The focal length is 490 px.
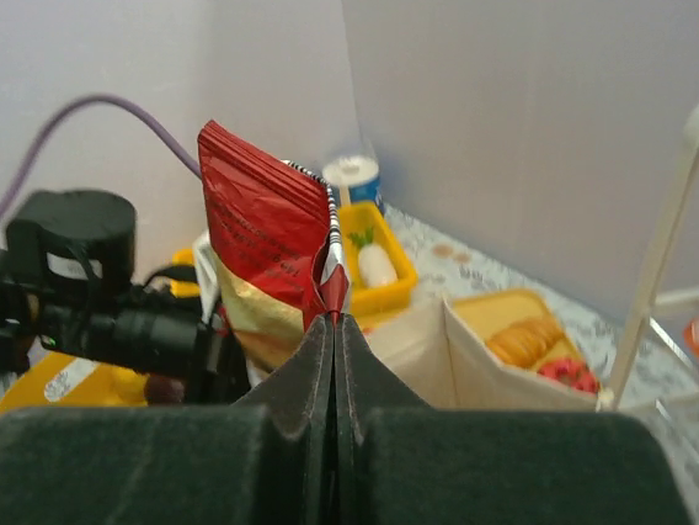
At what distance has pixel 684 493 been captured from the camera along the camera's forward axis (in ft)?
1.597

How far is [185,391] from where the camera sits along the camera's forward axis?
1.079ft

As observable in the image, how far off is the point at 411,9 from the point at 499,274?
43.3cm

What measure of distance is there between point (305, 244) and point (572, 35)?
1.808 feet

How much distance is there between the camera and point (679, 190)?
352 millimetres

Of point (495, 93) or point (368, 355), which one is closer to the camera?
point (368, 355)

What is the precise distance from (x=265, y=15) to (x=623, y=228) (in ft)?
2.043

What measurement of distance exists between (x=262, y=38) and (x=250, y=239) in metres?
0.722

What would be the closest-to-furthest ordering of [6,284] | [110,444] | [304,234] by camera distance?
[110,444] → [304,234] → [6,284]

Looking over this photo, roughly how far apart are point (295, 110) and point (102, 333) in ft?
2.150

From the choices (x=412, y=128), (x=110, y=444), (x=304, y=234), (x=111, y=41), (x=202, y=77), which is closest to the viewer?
(x=110, y=444)

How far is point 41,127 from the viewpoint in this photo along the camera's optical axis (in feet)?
2.136

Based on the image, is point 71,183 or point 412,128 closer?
point 71,183

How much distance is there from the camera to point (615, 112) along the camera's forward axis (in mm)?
568

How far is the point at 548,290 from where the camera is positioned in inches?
29.08

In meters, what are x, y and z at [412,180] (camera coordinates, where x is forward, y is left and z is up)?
(0.919, -0.120, 0.155)

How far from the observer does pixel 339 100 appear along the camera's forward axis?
0.927 meters

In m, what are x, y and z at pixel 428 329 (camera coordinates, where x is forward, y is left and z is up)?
(0.376, -0.061, -0.052)

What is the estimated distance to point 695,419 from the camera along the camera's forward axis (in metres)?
0.544

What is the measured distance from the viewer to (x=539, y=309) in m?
0.698

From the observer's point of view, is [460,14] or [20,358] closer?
[20,358]

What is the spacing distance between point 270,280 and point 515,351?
0.514 meters

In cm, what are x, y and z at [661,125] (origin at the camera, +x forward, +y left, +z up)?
(53.5, -34.4, 15.1)
